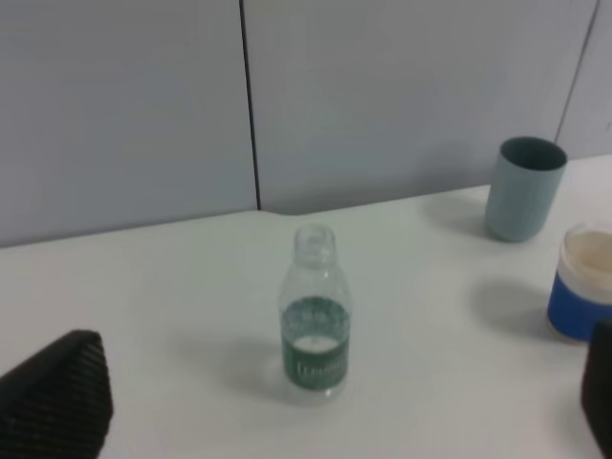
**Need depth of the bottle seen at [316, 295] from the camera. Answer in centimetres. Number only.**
45.6

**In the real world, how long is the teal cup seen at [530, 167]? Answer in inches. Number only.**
5.0

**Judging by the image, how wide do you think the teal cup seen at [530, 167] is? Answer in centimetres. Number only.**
7.0

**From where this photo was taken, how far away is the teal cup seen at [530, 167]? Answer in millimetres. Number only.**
706

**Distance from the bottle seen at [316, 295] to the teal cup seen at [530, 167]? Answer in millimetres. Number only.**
383

